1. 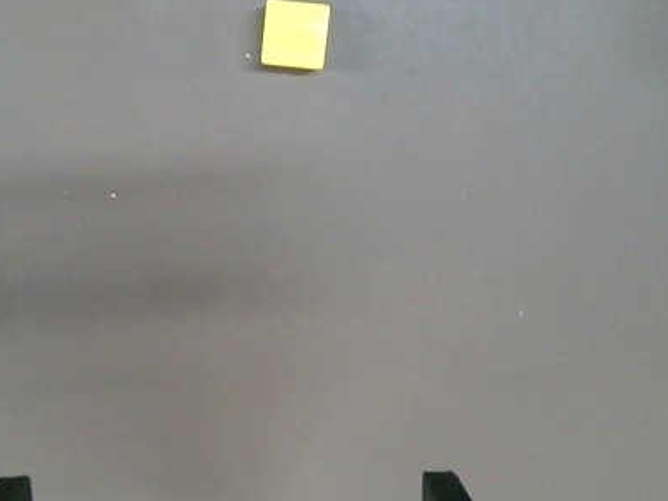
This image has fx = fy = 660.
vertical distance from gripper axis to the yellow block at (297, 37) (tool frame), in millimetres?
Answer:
180 mm up
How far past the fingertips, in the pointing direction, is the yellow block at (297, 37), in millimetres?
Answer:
About 374 mm
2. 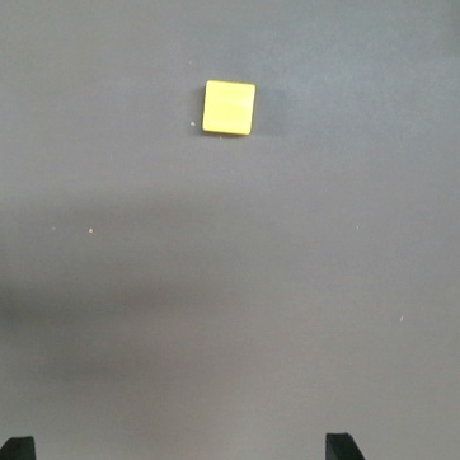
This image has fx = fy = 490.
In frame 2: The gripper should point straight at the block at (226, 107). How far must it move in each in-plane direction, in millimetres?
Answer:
27 mm to the right, 180 mm up
